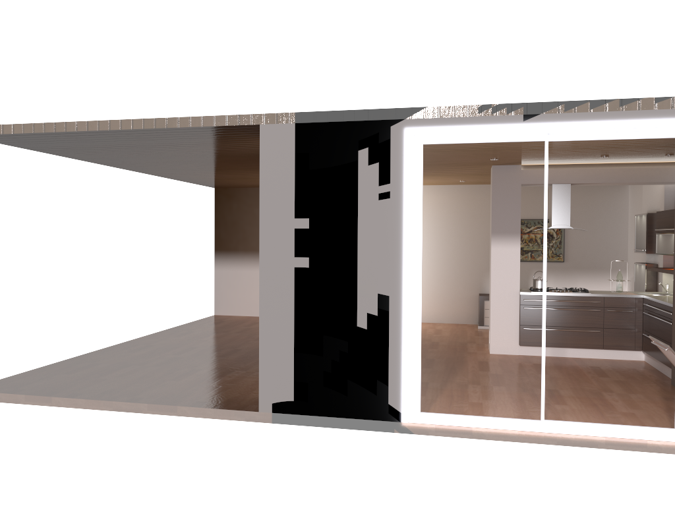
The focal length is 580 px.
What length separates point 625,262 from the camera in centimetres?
1072

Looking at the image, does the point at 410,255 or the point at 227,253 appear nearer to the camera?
the point at 410,255

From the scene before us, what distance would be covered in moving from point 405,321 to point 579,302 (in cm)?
396

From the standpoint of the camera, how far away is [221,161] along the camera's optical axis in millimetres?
8052

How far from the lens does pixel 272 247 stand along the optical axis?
17.9 feet

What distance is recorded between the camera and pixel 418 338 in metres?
5.21

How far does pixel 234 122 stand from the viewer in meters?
5.50

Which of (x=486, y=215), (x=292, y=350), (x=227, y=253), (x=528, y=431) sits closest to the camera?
(x=528, y=431)

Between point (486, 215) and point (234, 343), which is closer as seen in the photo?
point (234, 343)

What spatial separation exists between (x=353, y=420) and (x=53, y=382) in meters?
3.58

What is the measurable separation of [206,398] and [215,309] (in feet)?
21.8

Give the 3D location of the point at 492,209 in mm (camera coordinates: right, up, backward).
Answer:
(2209, 626, -8354)

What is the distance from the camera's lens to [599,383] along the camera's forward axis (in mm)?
6685

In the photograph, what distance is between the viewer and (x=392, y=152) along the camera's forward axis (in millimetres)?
5190

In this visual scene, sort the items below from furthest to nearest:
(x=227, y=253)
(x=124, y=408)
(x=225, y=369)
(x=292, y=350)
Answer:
(x=227, y=253)
(x=225, y=369)
(x=124, y=408)
(x=292, y=350)

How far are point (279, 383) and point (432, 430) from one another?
1457mm

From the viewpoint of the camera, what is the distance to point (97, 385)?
648 centimetres

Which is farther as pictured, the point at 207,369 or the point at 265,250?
the point at 207,369

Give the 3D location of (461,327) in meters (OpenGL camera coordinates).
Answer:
(2.33, -1.39, -10.96)

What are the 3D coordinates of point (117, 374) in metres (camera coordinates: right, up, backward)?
(-2.63, -1.45, -6.99)

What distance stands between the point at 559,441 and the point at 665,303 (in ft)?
10.1

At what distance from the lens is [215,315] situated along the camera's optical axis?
1232 cm

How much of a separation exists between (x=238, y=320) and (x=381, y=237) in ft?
23.0
